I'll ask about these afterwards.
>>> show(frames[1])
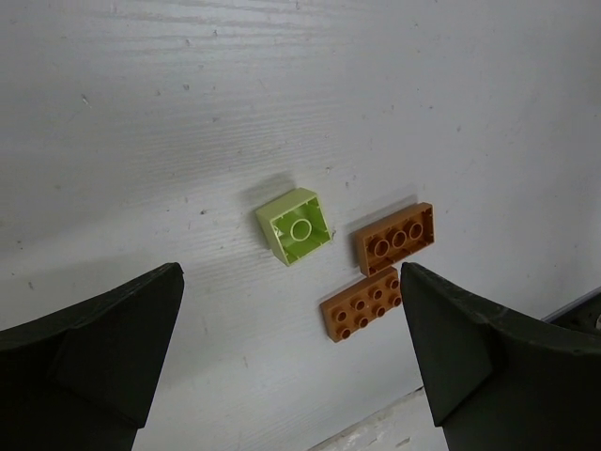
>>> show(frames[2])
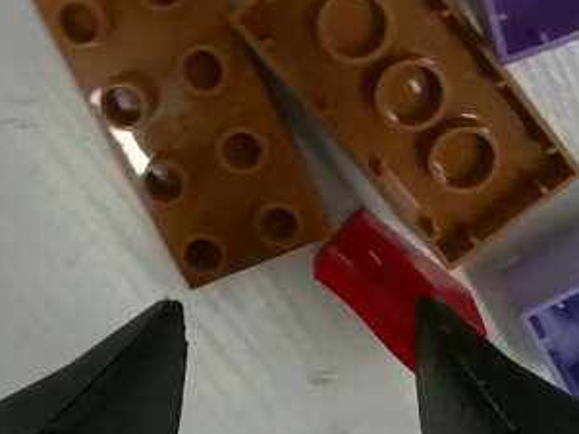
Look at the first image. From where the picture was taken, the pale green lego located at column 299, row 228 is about 209 millimetres away.
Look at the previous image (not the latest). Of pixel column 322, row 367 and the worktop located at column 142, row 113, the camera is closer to the worktop located at column 142, row 113.
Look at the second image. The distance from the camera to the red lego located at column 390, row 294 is 148 millimetres.
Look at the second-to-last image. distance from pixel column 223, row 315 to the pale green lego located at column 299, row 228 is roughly 70 millimetres
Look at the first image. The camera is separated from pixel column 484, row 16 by 251 millimetres.
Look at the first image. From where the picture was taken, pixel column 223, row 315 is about 221 millimetres away.
